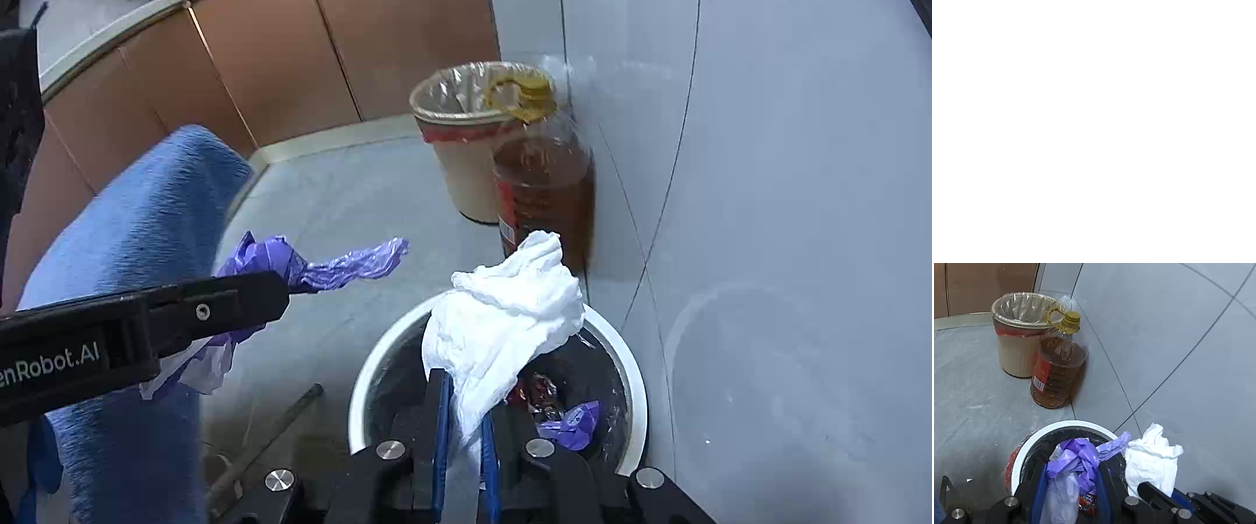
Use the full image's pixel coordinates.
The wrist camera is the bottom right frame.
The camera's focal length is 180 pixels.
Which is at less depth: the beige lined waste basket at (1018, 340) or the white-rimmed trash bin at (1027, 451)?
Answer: The white-rimmed trash bin.
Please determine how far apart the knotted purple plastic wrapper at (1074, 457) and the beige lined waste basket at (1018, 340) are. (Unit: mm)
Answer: Around 525 millimeters.
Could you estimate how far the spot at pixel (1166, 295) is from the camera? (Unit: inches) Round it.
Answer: Around 11 inches.
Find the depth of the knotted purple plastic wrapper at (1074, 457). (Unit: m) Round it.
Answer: Around 0.10 meters.
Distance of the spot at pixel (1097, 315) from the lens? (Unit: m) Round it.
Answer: Around 0.52 meters.
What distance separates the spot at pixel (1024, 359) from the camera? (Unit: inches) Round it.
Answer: Around 24 inches.
